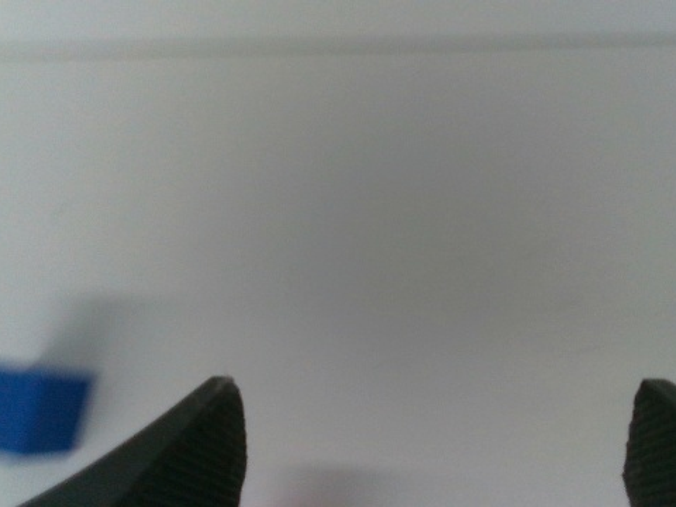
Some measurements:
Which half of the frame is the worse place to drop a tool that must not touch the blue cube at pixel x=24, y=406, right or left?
left
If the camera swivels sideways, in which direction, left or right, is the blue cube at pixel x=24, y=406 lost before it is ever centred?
right
